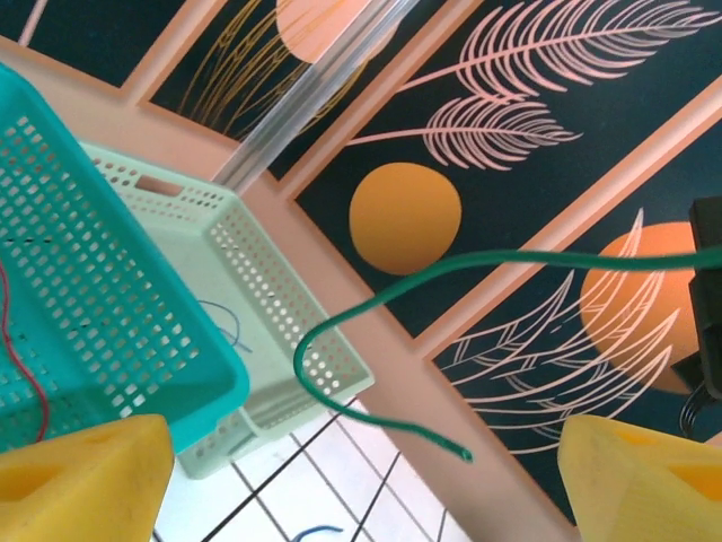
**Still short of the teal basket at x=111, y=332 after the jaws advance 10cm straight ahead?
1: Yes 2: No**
1

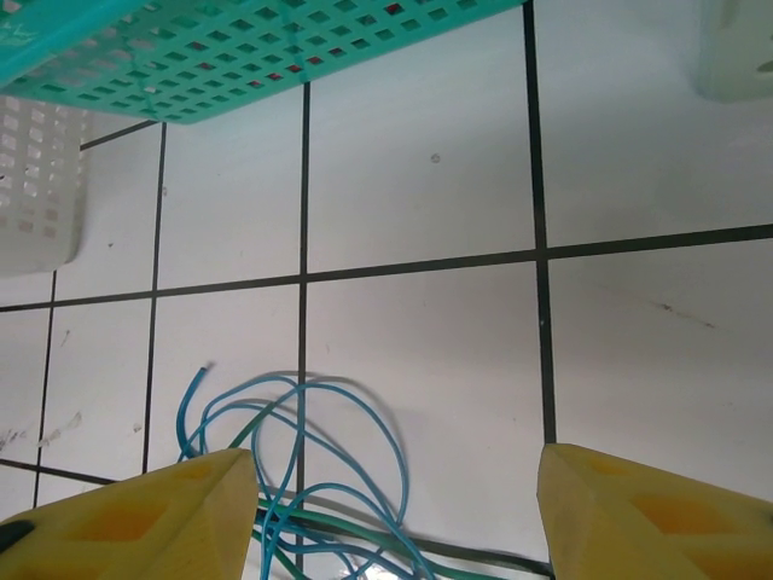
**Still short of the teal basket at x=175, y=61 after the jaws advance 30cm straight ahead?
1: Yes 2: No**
2

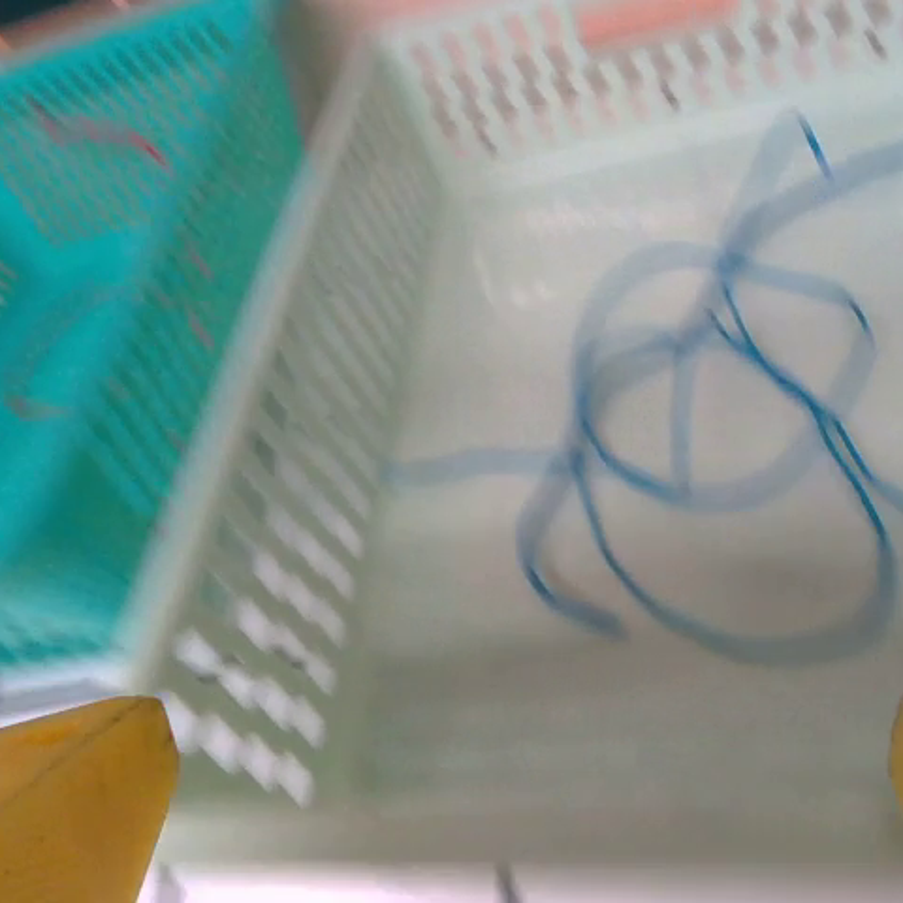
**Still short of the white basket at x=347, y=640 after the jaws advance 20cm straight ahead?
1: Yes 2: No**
2

